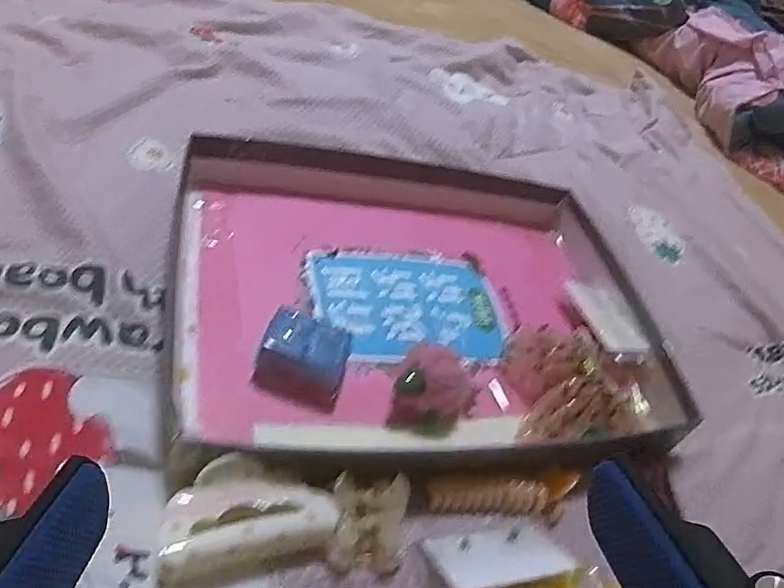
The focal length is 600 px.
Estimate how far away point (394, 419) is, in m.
0.31
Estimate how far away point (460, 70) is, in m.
0.64
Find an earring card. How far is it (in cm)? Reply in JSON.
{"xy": [494, 550], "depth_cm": 25.2}
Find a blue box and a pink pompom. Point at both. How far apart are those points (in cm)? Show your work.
Blue box: at (303, 351), depth ~ 29.1 cm
Pink pompom: at (431, 390), depth ~ 29.3 cm
Difference in the image plane ~ 6.7 cm
Depth difference = 29.3 - 29.1 = 0.2 cm
Straight-line distance = sqrt(difference in the image plane**2 + depth difference**2) = sqrt(6.7**2 + 0.2**2) = 6.7 cm
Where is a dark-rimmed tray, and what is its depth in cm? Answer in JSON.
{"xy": [370, 167], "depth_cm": 41.9}
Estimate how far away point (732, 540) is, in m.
0.29
